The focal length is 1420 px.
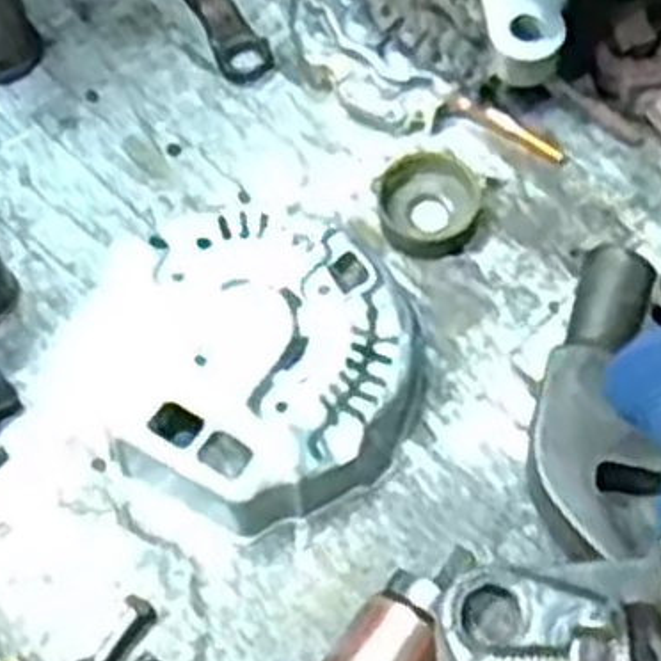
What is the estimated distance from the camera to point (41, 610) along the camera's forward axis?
487 mm

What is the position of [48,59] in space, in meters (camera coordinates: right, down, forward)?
(-0.113, -0.109, 0.584)

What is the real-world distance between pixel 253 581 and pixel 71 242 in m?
0.150

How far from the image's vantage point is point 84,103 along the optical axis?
0.574 m

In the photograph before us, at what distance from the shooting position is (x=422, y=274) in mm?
536

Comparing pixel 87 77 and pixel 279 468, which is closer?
pixel 279 468

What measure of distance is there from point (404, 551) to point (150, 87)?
217 millimetres

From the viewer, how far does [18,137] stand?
56.8 centimetres

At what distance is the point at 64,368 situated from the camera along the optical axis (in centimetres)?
51.8

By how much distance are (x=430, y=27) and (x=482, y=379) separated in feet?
0.441

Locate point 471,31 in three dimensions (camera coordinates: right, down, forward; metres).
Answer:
(0.053, -0.113, 0.533)

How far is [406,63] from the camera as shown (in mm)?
550

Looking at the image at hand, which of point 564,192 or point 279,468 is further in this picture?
point 564,192

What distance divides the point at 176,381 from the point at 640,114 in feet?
0.696

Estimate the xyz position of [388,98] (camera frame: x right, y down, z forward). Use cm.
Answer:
(2.3, -9.1, 55.4)

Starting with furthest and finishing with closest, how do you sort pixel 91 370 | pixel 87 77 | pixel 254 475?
pixel 87 77, pixel 91 370, pixel 254 475

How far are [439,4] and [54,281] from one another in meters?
0.177

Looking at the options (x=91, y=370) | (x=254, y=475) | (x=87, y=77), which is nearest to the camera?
(x=254, y=475)

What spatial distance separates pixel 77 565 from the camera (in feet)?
1.617

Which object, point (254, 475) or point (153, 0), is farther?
point (153, 0)

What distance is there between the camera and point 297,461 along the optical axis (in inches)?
18.50

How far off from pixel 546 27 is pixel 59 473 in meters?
0.235

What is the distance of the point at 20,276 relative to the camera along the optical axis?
1.770 feet
